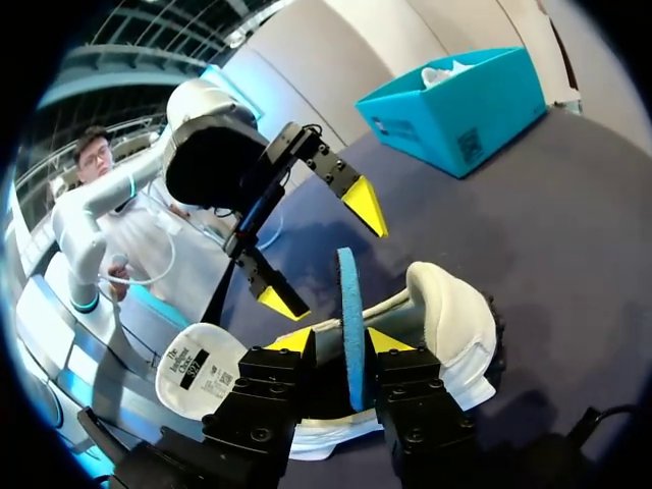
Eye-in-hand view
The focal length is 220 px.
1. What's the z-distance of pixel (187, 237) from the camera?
roughly 69.3 cm
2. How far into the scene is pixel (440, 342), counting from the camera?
roughly 7.6 cm
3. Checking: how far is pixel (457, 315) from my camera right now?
roughly 8.0 cm
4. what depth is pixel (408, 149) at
roughly 38.9 cm
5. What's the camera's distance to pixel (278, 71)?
roughly 120.6 cm
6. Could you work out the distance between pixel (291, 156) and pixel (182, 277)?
roughly 75.5 cm
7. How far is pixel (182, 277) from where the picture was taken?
roughly 64.0 cm
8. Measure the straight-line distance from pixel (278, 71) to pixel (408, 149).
roughly 158.5 cm
